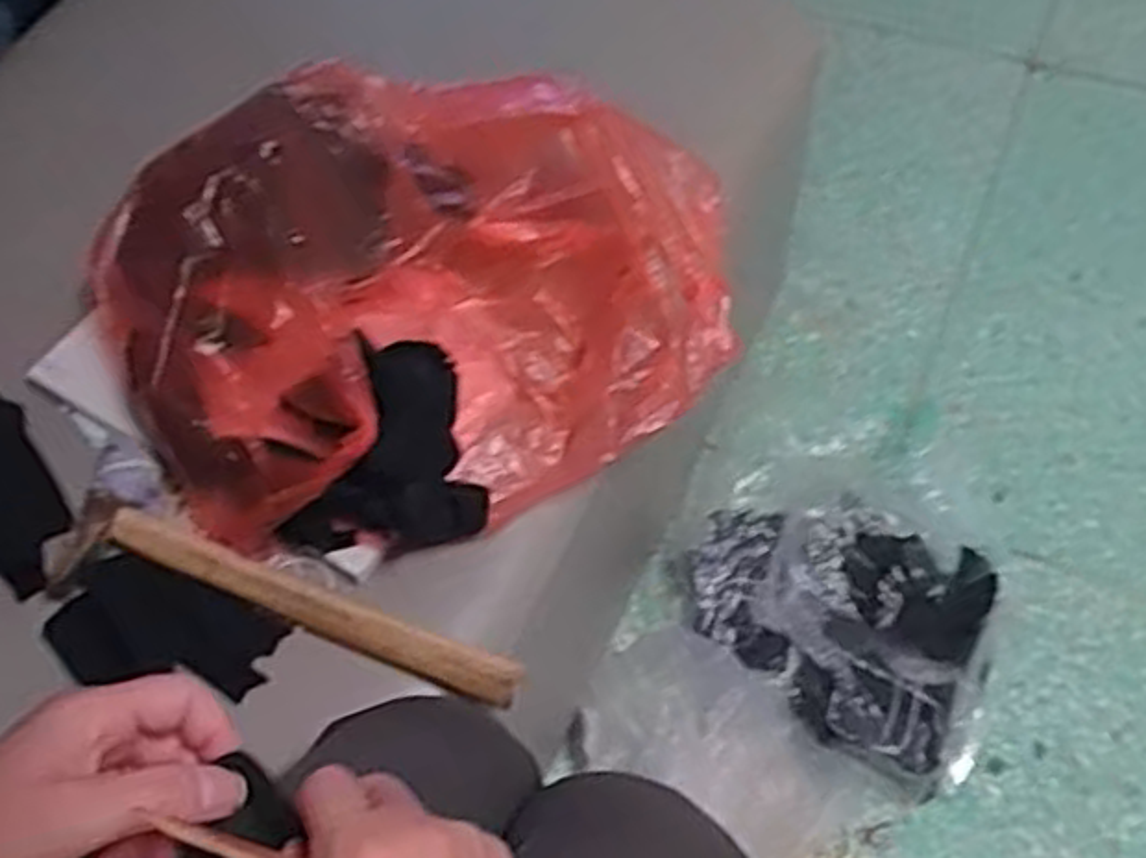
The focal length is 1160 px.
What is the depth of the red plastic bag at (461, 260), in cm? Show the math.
Edge pixels: (95, 305), (730, 305)
Actual size: about 41.4 cm
Size in pixels = 730 - 95 = 635 px
Depth = focal length * actual size / size in pixels = 1160 * 41.4 / 635 = 75.6 cm
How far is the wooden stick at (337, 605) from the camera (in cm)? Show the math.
Edge pixels: (109, 521), (516, 692)
Actual size: about 26.0 cm
Size in pixels = sqrt((516 - 109)^2 + (692 - 521)^2) = 441 px
Depth = focal length * actual size / size in pixels = 1160 * 26.0 / 441 = 68.4 cm
